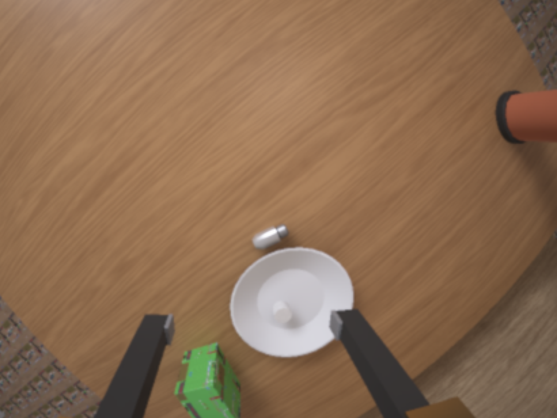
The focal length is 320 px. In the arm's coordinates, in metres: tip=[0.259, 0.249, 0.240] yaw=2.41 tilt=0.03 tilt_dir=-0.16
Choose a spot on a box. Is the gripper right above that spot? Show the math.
Box: at (209, 390)
Where the gripper would land: (244, 218)
Error right in the image ~ -0.045 m
Error up in the image ~ -0.199 m
Image right, in the arm's axes = (cos(yaw), sin(yaw)) = (cos(2.41), sin(2.41)) = (-0.744, 0.668)
Image up, in the arm's axes = (-sin(yaw), cos(yaw)) = (-0.668, -0.744)
Move = error right * image right + error up * image up = -0.045 * (-0.744, 0.668) + (-0.199) * (-0.668, -0.744) = (0.166, 0.118) m
New position = tip + move = (0.259, 0.249) + (0.166, 0.118) = (0.425, 0.367) m
Distance to move = sqrt(0.166**2 + 0.118**2) = 0.204 m
Lined up (within 0.02 m)? 0.204 >= 0.02, so no
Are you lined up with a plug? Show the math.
Plug: at (269, 236)
Where the gripper would land: (244, 218)
Error right in the image ~ 0.031 m
Error up in the image ~ -0.019 m
Image right, in the arm's axes = (cos(yaw), sin(yaw)) = (cos(2.41), sin(2.41)) = (-0.744, 0.668)
Image up, in the arm's axes = (-sin(yaw), cos(yaw)) = (-0.668, -0.744)
Move = error right * image right + error up * image up = 0.031 * (-0.744, 0.668) + (-0.019) * (-0.668, -0.744) = (-0.010, 0.035) m
New position = tip + move = (0.259, 0.249) + (-0.010, 0.035) = (0.249, 0.284) m
Distance to move = sqrt((-0.010)**2 + 0.035**2) = 0.036 m
Lined up (within 0.02 m)? 0.036 >= 0.02, so no
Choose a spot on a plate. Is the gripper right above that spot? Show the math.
Plate: at (303, 293)
Where the gripper would land: (244, 218)
Error right in the image ~ 0.082 m
Error up in the image ~ -0.108 m
Image right, in the arm's axes = (cos(yaw), sin(yaw)) = (cos(2.41), sin(2.41)) = (-0.744, 0.668)
Image up, in the arm's axes = (-sin(yaw), cos(yaw)) = (-0.668, -0.744)
Move = error right * image right + error up * image up = 0.082 * (-0.744, 0.668) + (-0.108) * (-0.668, -0.744) = (0.011, 0.135) m
New position = tip + move = (0.259, 0.249) + (0.011, 0.135) = (0.270, 0.384) m
Distance to move = sqrt(0.011**2 + 0.135**2) = 0.135 m
Lined up (within 0.02 m)? 0.135 >= 0.02, so no
